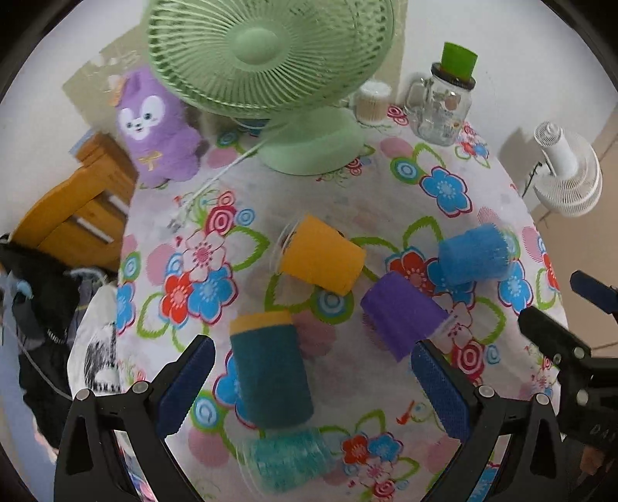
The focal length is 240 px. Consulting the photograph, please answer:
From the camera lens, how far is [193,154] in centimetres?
32.6

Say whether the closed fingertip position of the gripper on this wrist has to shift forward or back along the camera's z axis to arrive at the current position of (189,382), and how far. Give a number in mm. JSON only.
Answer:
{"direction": "back", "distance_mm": 49}

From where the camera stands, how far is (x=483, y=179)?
0.303 metres

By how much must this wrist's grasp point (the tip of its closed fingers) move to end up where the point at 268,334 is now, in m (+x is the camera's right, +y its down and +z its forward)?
(-0.037, 0.023, 0.070)

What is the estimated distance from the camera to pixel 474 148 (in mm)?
328

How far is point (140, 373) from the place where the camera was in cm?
24.4

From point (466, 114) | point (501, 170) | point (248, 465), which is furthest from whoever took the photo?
point (501, 170)

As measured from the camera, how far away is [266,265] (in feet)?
0.923

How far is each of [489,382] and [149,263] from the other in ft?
1.633

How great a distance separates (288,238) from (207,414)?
24.1 centimetres

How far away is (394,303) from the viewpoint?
0.199m

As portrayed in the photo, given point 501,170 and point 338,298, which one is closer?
point 338,298

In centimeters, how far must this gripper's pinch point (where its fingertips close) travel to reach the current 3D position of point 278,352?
8.3

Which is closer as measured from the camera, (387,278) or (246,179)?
(387,278)

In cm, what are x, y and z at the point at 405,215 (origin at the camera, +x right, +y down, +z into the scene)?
(12.4, -7.0, 28.9)

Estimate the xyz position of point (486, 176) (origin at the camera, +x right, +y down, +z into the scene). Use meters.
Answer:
(0.305, -0.161, 0.305)

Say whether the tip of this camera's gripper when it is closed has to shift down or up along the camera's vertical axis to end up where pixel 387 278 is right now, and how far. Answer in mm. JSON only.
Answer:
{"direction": "up", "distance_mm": 26}

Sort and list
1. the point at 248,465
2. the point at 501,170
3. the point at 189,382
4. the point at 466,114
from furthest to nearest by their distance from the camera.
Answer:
the point at 501,170 → the point at 466,114 → the point at 248,465 → the point at 189,382

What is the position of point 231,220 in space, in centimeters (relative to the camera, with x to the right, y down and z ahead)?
(-10.9, -6.6, 30.6)

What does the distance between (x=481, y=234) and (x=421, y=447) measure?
24.9 centimetres

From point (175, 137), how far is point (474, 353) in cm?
50.8

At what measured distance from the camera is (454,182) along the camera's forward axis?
11.92 inches

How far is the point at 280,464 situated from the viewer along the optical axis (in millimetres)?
153

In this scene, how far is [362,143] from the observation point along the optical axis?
1.098ft

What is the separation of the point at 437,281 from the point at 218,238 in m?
0.287

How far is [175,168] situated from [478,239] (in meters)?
0.438

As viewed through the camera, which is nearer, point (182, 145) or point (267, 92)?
point (267, 92)
